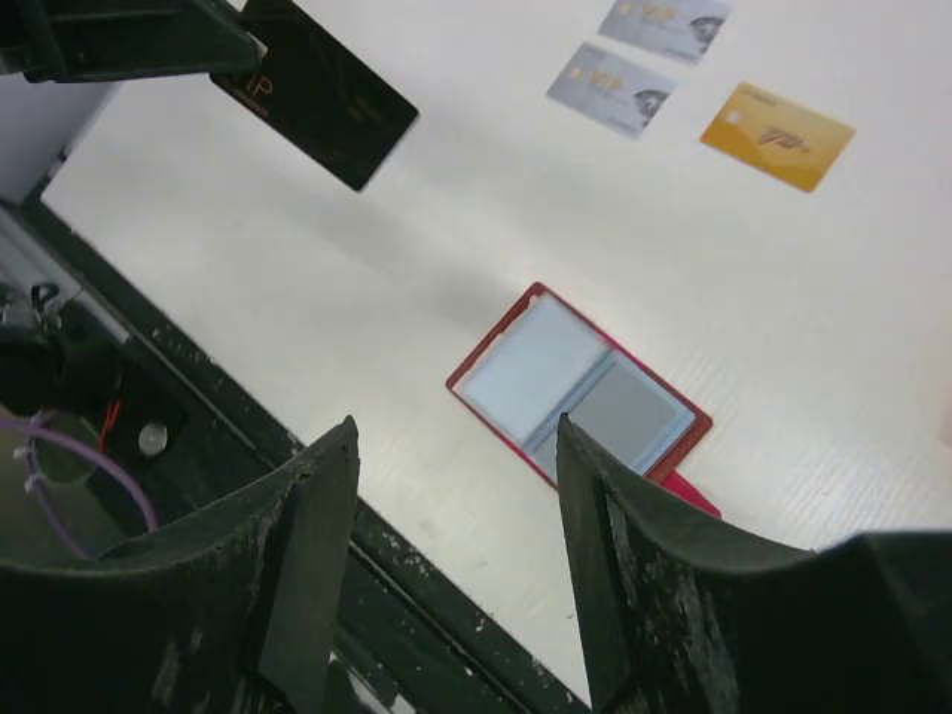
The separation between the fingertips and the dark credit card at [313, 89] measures 19.7 cm.
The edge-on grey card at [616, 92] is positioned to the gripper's right.
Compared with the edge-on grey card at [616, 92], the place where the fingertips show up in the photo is lower.
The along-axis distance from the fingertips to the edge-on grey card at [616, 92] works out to 35.9 cm.
